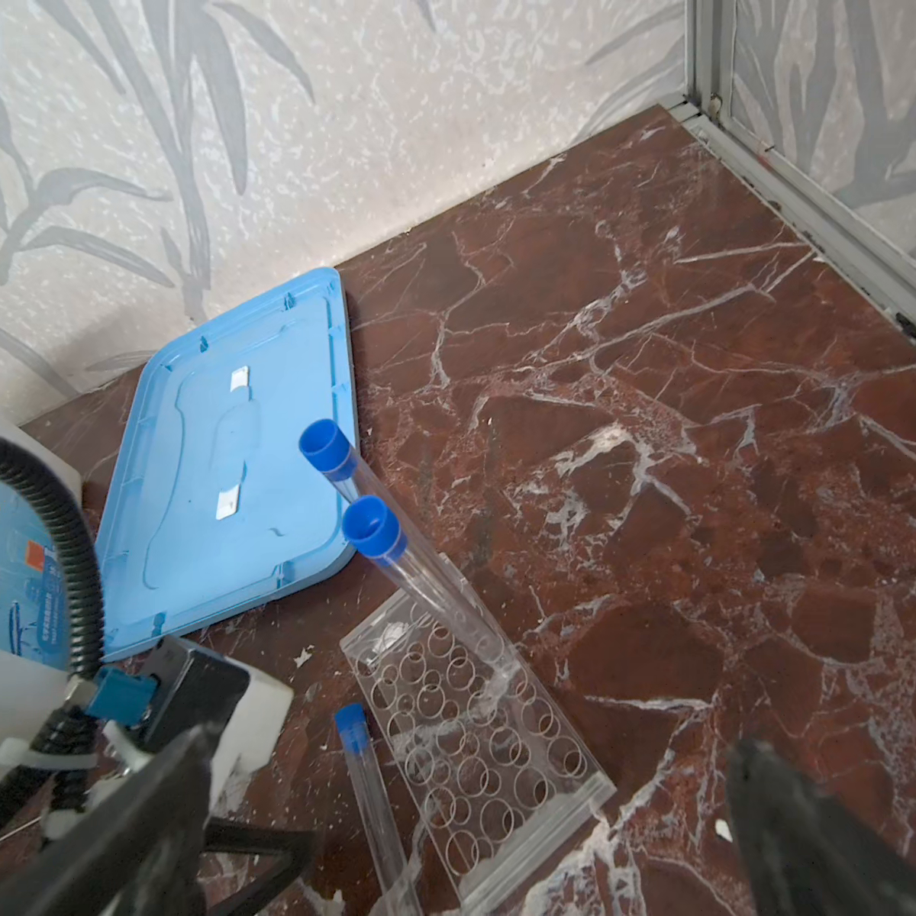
Question: Would a person facing the camera need to reach to their left to get the blue lid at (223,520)? Format: JSON
Answer: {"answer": "no"}

Question: If a perception system reported the blue lid's side relative to the gripper in the camera view without error, which side would it report, left or right? Format: JSON
Answer: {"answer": "left"}

Question: If a depth image from this camera shows near things brighter, would the blue lid appear darker than the blue cap at (324,446)? Format: JSON
Answer: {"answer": "yes"}

Question: In the camera view, is neither 'the gripper is left of the blue cap at (324,446)' nor 'the blue cap at (324,446) is right of the gripper' false? Format: JSON
Answer: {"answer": "no"}

